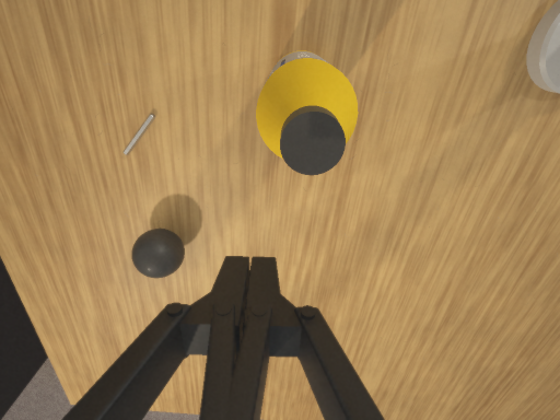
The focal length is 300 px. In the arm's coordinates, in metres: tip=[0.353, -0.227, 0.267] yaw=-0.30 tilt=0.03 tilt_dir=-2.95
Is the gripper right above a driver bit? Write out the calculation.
Driver bit: pixel (139, 133)
Going straight down, the gripper lands at: (275, 126)
Offset right in the picture: about -0.145 m
Offset up in the picture: about -0.011 m
Picture right, in the arm's axes = (cos(yaw), sin(yaw)) = (cos(-0.30), sin(-0.30)) = (0.955, -0.296)
Picture up, in the arm's axes = (-sin(yaw), cos(yaw)) = (0.296, 0.955)
Move = offset right * picture right + offset up * picture up = -0.145 * (0.955, -0.296) + (-0.011) * (0.296, 0.955) = (-0.142, 0.032) m
Target = tip + move = (0.353, -0.227) + (-0.142, 0.032) = (0.211, -0.195) m
Distance to move = sqrt((-0.142)^2 + 0.032^2) = 0.146 m
Lined up (within 0.02 m)? 0.146 >= 0.02, so no
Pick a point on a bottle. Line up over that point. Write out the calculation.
Bottle: pixel (308, 126)
Going straight down, the gripper lands at: (275, 126)
Offset right in the picture: about 0.022 m
Offset up in the picture: about 0.050 m
Picture right, in the arm's axes = (cos(yaw), sin(yaw)) = (cos(-0.30), sin(-0.30)) = (0.955, -0.296)
Picture up, in the arm's axes = (-sin(yaw), cos(yaw)) = (0.296, 0.955)
Move = offset right * picture right + offset up * picture up = 0.022 * (0.955, -0.296) + 0.050 * (0.296, 0.955) = (0.036, 0.041) m
Target = tip + move = (0.353, -0.227) + (0.036, 0.041) = (0.389, -0.186) m
Distance to move = sqrt(0.036^2 + 0.041^2) = 0.055 m
Already lined up (within 0.02 m)? 0.055 >= 0.02, so no
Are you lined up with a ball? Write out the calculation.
Ball: pixel (158, 253)
Going straight down, the gripper lands at: (275, 126)
Offset right in the picture: about -0.128 m
Offset up in the picture: about -0.135 m
Picture right, in the arm's axes = (cos(yaw), sin(yaw)) = (cos(-0.30), sin(-0.30)) = (0.955, -0.296)
Picture up, in the arm's axes = (-sin(yaw), cos(yaw)) = (0.296, 0.955)
Move = offset right * picture right + offset up * picture up = -0.128 * (0.955, -0.296) + (-0.135) * (0.296, 0.955) = (-0.162, -0.091) m
Target = tip + move = (0.353, -0.227) + (-0.162, -0.091) = (0.191, -0.318) m
Distance to move = sqrt((-0.162)^2 + (-0.091)^2) = 0.186 m
Lined up (within 0.02 m)? 0.186 >= 0.02, so no
